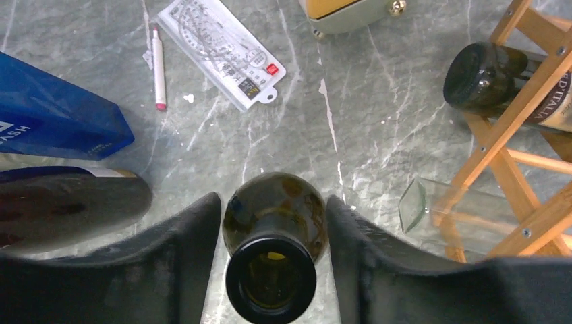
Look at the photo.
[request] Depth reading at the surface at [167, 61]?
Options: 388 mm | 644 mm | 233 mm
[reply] 388 mm
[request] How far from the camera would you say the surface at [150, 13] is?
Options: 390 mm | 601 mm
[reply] 390 mm
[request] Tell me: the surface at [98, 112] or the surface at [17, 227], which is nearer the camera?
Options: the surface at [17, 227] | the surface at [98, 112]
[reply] the surface at [17, 227]
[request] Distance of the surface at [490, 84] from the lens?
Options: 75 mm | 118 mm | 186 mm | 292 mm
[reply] 292 mm
